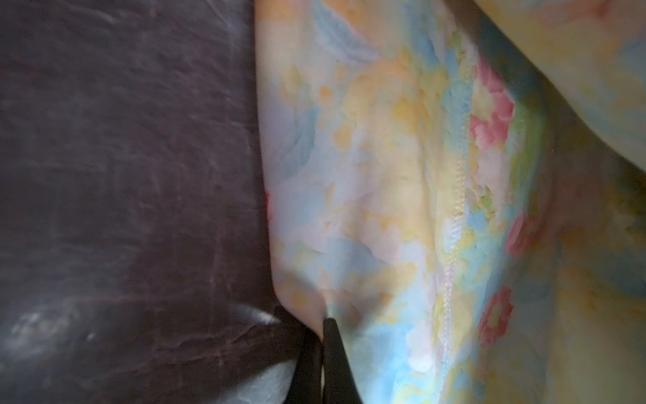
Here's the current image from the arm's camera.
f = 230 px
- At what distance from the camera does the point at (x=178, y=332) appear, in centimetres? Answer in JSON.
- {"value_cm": 7.2}
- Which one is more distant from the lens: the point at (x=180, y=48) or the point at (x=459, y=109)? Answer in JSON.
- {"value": "point at (x=459, y=109)"}
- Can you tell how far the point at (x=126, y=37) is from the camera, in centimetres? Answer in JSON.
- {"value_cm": 5.7}
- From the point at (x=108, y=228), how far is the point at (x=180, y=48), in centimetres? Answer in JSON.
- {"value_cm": 4.9}
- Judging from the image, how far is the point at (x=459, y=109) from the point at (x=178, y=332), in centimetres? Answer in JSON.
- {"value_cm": 14.9}
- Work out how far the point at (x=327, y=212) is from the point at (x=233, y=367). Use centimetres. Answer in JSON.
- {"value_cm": 6.3}
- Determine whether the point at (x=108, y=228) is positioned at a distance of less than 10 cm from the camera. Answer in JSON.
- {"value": true}
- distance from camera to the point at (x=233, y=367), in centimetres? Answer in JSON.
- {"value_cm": 8.3}
